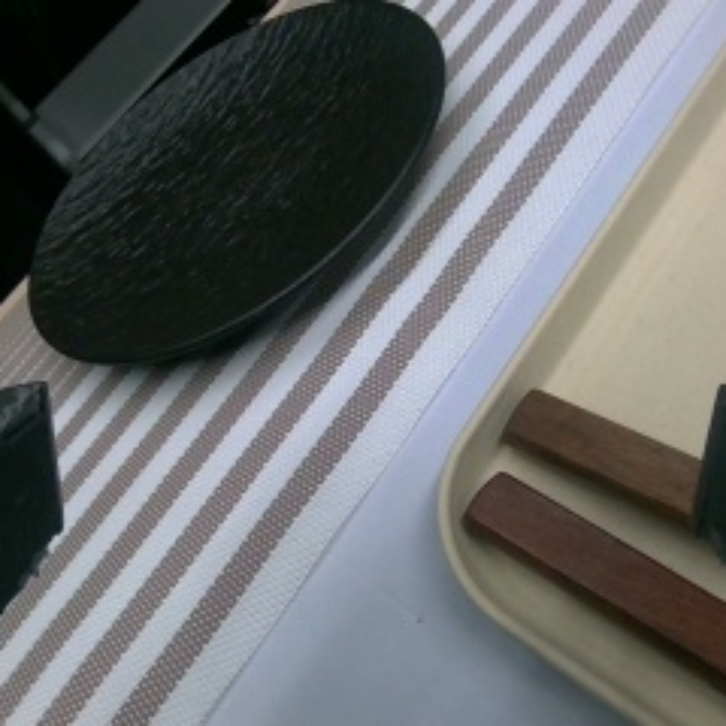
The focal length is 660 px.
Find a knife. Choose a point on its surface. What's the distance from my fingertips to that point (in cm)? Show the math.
Where the fingertips would meet: pixel (373, 407), depth ≈ 11.4 cm
Knife: pixel (645, 591), depth ≈ 13.0 cm
Ahead = object depth − fingertip depth = 13.0 − 11.4 = 1.6 cm
Right of the fingertips ≈ 5.6 cm
Down from the fingertips ≈ 3.8 cm
Straight-line distance = √(ahead² + right² + down²) = √(1.6² + 5.6² + 3.8²) = 7.0 cm
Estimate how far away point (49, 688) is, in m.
0.20
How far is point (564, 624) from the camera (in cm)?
14.2
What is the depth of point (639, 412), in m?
0.16
